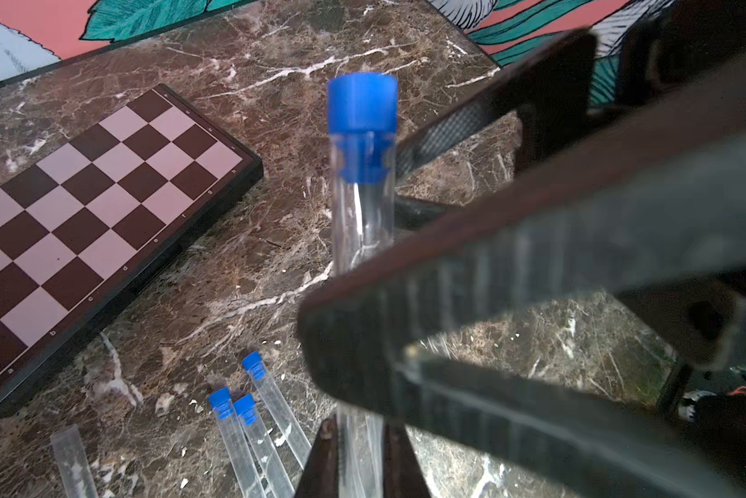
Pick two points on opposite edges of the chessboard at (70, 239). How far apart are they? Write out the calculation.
True size: about 14.7 cm
Endpoints: (13, 178), (129, 301)
Size in the image = sqrt((129 - 13)^2 + (301 - 178)^2) = 169 px
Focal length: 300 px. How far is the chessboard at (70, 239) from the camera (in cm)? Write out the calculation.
Distance = focal length * true size / size in the image = 300 * 14.7 / 169 = 26.1 cm
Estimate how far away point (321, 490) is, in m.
0.065
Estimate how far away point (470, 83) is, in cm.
47.2
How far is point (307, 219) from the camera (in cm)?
33.7
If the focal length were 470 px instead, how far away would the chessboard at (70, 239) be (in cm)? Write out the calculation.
Distance = focal length * true size / size in the image = 470 * 14.7 / 169 = 40.9 cm
